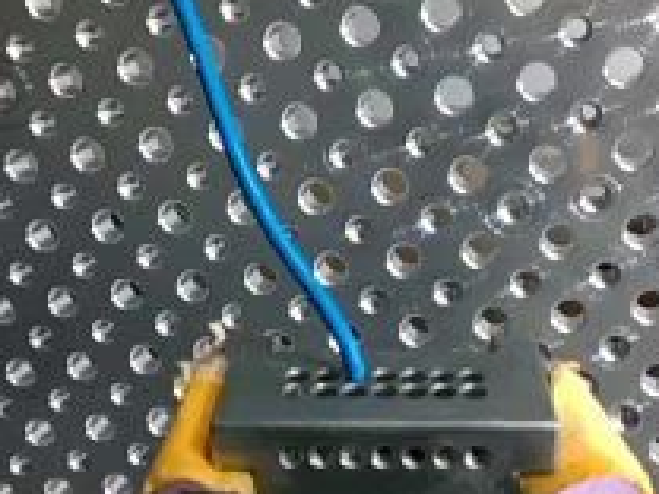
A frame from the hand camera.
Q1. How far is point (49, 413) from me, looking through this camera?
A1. 29 cm

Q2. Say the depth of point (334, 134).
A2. 24 cm

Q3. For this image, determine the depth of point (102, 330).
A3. 28 cm

